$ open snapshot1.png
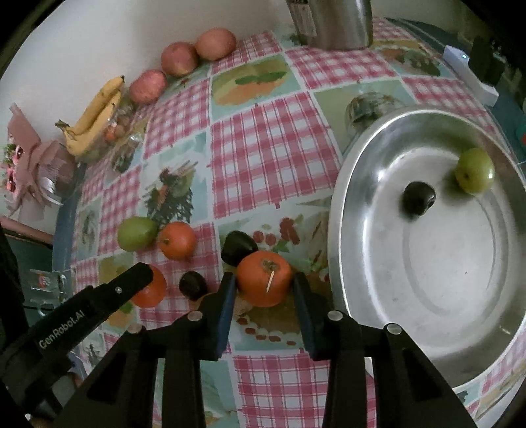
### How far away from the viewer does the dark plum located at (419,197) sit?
11.5 centimetres.

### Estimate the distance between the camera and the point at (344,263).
11.6 centimetres.

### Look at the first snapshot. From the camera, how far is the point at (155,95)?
29.4 centimetres.

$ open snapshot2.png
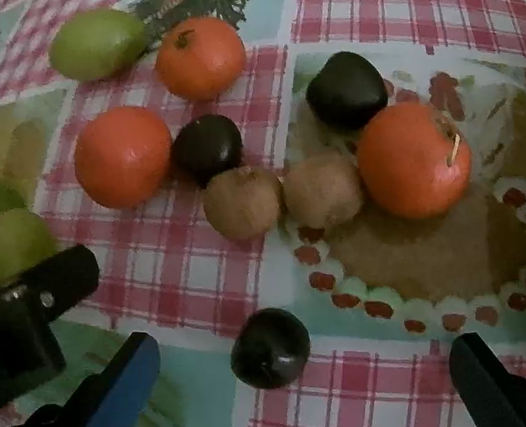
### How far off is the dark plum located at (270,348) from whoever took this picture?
10.5 centimetres.

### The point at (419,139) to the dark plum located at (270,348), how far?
7.5 centimetres.

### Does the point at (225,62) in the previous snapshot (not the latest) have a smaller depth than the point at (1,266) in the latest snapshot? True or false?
False.

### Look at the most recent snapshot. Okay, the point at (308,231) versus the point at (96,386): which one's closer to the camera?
The point at (96,386).

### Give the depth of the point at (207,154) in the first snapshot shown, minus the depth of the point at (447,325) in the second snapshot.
10.2 centimetres.

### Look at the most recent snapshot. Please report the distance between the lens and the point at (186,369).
13.0 centimetres.

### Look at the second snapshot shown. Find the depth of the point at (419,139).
9.8 centimetres.

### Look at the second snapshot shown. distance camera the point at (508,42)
13.2 centimetres.

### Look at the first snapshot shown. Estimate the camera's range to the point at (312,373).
12.7 centimetres.

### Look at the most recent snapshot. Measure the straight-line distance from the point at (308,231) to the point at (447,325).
6.0 centimetres.

